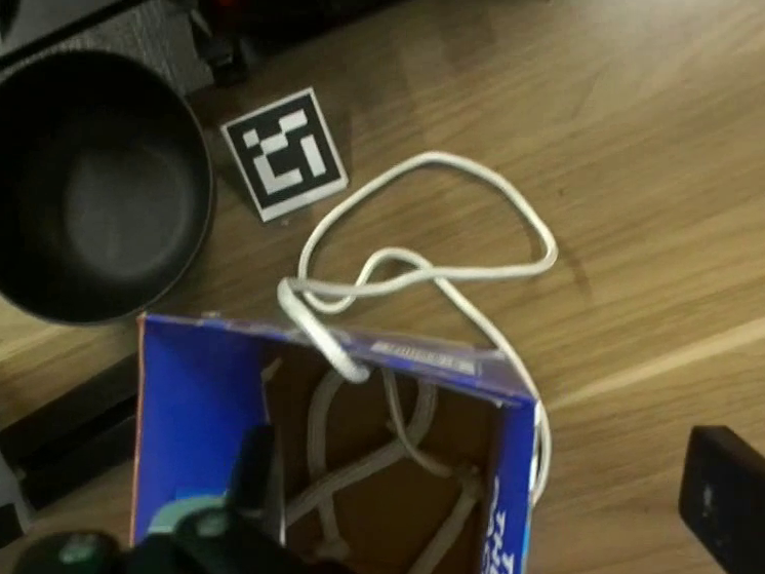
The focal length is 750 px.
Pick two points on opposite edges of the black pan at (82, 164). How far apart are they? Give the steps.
True size ≈ 17.3 cm
Opposite edges: (85, 51), (85, 323)
Size in pixels = 323 - 51 = 272 px
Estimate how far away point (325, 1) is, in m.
0.50
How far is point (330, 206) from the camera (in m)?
0.53
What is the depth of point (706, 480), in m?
0.15
